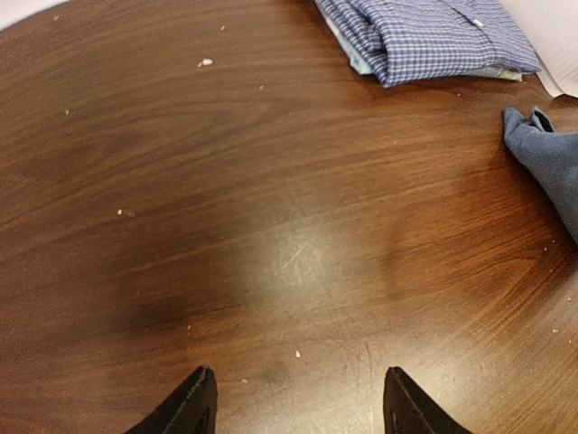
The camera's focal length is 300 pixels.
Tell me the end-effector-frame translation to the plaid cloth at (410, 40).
0.092 meters right / 0.142 meters up / 0.192 meters forward
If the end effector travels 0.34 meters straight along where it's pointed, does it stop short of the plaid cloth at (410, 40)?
No
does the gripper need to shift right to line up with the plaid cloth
Yes
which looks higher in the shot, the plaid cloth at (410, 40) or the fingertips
The plaid cloth at (410, 40)
